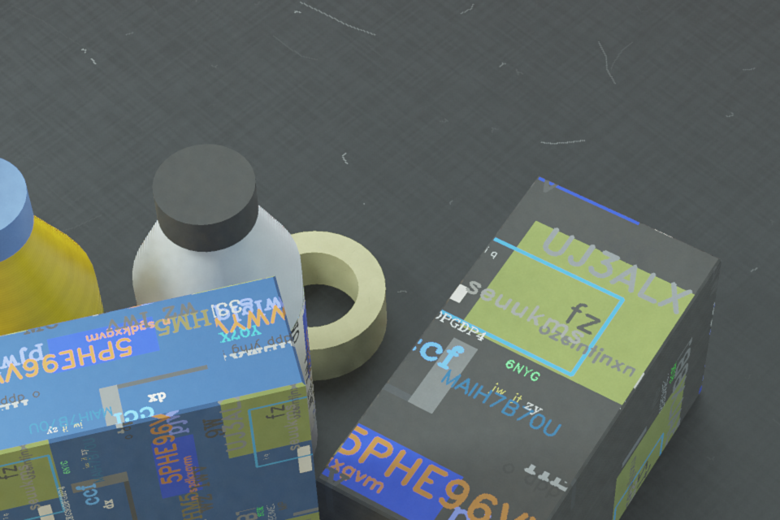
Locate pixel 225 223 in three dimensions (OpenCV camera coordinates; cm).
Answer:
(-4.7, -1.0, 64.5)

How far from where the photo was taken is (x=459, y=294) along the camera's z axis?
0.70 metres

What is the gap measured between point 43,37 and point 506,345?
0.28m

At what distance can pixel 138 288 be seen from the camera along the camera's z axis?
0.68 metres

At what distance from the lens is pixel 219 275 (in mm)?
661

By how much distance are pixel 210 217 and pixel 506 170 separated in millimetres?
209

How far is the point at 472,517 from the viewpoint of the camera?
65.4 cm

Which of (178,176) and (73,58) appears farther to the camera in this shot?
(73,58)

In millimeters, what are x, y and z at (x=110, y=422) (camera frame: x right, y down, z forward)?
(-71, 41, 568)

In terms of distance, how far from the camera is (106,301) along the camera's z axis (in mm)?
799

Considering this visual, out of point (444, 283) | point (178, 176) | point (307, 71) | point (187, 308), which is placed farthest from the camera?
point (307, 71)

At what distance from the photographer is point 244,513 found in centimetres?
61.6

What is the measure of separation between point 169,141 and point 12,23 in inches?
3.52

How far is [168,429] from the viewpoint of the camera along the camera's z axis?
57.4 cm

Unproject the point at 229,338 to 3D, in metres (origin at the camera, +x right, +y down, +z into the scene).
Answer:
(-0.042, 0.020, 0.582)

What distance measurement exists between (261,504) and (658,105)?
0.974ft

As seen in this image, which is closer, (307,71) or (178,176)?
(178,176)

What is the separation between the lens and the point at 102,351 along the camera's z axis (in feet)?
1.91

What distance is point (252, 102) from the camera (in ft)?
2.80

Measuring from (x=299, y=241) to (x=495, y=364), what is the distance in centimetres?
12.7

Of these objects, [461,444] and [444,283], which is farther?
[444,283]

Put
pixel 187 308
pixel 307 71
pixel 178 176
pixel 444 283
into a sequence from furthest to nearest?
pixel 307 71 → pixel 444 283 → pixel 178 176 → pixel 187 308

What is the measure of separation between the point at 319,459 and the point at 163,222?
0.14 m
